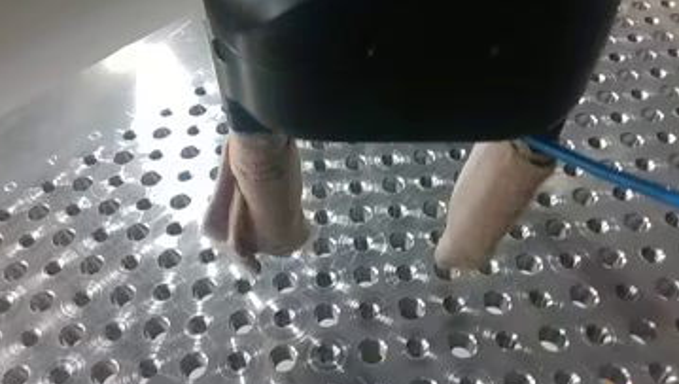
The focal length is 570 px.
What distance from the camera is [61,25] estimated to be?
1.085 ft

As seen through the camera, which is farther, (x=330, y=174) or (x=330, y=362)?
(x=330, y=174)

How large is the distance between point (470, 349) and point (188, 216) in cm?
11.7

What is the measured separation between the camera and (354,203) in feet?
0.735

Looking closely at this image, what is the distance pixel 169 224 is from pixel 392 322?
9.6cm

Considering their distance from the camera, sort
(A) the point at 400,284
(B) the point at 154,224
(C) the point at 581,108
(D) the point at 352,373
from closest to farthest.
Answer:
1. (D) the point at 352,373
2. (A) the point at 400,284
3. (B) the point at 154,224
4. (C) the point at 581,108

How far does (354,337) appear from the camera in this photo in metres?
0.185

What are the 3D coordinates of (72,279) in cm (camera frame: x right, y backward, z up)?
(-9.6, -21.0, -3.2)

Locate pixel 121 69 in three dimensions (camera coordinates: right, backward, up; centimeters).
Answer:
(-11.1, -29.6, 6.3)

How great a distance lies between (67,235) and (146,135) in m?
0.059

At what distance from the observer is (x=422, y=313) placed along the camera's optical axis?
7.47 inches

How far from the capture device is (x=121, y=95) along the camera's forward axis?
0.281 meters

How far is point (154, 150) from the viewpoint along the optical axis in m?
0.253

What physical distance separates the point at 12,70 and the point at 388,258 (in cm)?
22.9

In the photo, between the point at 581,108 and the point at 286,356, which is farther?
the point at 581,108

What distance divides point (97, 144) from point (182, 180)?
0.162ft

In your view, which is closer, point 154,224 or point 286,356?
point 286,356

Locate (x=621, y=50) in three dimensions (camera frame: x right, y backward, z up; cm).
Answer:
(13.6, -27.7, 6.8)

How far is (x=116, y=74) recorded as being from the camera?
293mm

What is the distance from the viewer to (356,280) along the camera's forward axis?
0.202 meters

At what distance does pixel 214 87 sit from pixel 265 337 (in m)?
0.139

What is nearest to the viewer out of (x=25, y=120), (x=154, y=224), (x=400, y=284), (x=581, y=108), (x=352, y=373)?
(x=352, y=373)

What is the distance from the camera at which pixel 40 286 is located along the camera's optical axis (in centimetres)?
20.8
